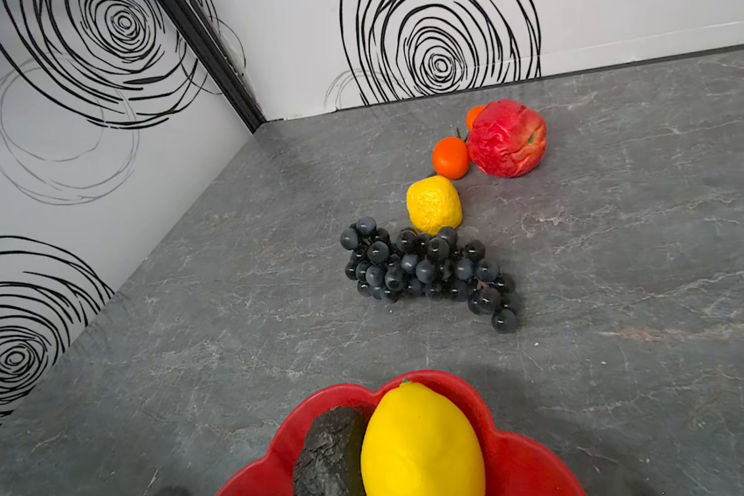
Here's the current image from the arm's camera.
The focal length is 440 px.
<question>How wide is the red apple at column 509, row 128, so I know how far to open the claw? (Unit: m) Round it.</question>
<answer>0.07 m</answer>
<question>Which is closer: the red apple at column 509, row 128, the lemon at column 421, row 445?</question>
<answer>The lemon</answer>
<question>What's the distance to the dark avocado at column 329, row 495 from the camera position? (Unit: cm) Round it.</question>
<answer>26 cm</answer>
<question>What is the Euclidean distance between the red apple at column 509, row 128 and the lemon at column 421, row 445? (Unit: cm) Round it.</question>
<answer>29 cm</answer>
